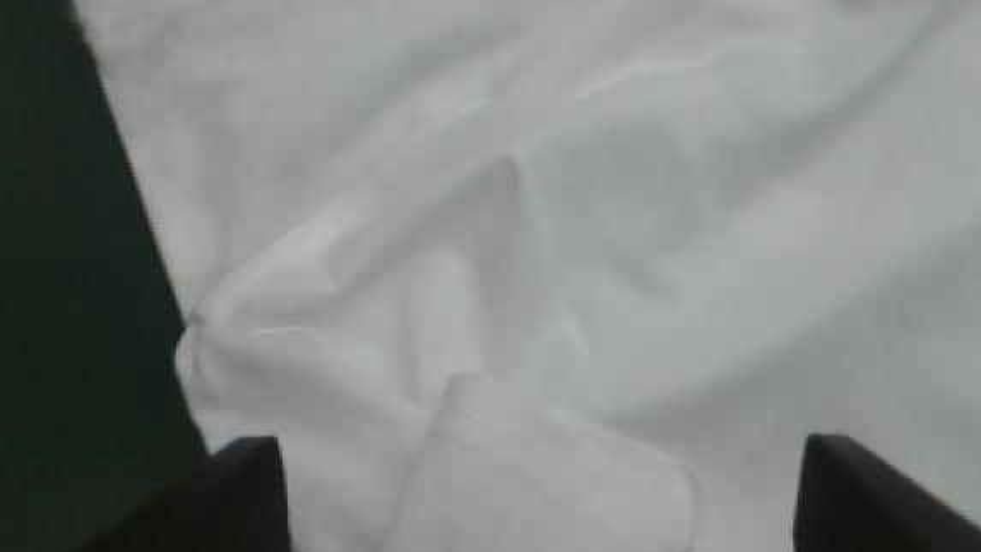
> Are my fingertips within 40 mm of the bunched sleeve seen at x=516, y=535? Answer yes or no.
no
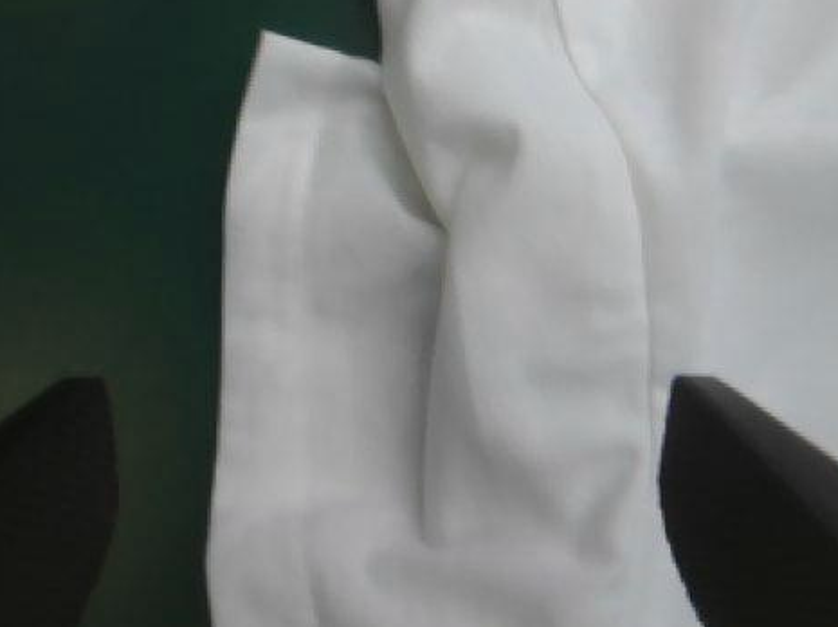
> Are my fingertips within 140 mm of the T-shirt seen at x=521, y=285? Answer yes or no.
yes
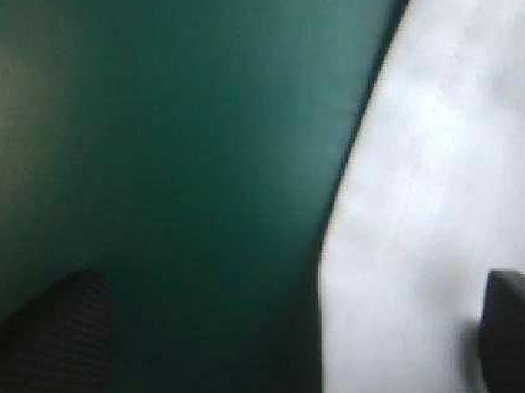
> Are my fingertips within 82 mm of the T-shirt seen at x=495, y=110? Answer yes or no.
yes
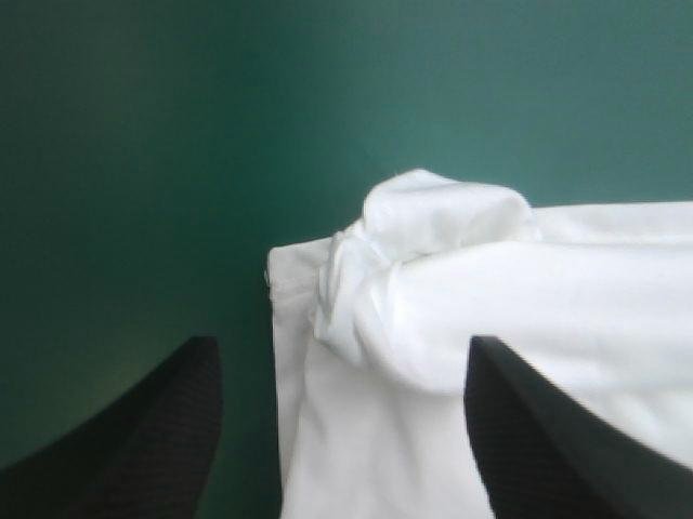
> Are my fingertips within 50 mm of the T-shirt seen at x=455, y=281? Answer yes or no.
no
